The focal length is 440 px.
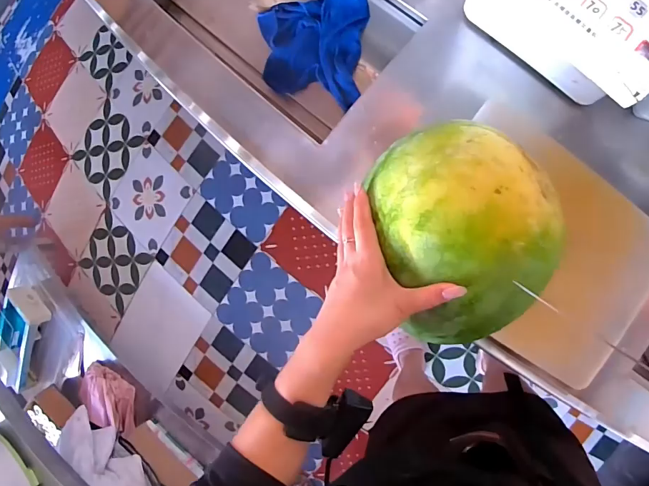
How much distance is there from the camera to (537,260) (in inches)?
15.29

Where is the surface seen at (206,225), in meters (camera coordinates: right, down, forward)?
(-0.442, -0.054, 1.583)

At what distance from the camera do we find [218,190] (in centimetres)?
156.2

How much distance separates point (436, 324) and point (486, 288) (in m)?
0.061

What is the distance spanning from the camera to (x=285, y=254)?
1499mm

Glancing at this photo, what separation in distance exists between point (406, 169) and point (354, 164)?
229mm

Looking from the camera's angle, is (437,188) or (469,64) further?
(469,64)

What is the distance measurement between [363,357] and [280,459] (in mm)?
1185

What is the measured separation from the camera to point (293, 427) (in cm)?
36.1

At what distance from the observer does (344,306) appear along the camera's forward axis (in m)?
0.367

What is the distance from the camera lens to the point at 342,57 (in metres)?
0.632

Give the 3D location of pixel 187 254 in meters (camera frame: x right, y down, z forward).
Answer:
(-0.521, 0.053, 1.605)

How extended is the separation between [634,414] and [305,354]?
58.3cm

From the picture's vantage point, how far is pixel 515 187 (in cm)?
37.1

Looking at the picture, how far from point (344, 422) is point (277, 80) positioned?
50.9 centimetres

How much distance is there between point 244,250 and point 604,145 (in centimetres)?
121.6

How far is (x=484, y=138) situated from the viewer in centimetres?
39.6

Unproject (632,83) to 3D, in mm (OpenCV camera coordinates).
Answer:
(227, -119, 254)

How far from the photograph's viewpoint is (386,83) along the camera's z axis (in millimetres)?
628
